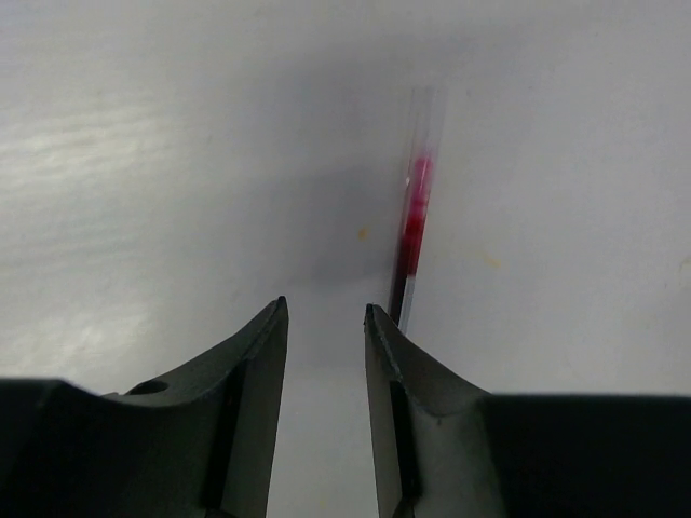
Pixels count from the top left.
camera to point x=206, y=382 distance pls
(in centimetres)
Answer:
8 centimetres.
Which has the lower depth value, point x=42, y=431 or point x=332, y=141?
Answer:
Point x=42, y=431.
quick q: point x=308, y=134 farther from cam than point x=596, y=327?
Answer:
No.
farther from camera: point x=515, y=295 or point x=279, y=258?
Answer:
Point x=515, y=295.
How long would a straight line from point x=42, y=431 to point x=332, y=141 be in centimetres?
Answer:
15 centimetres.
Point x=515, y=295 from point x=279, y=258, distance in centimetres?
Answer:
13 centimetres.
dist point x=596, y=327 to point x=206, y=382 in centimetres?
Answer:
24 centimetres.
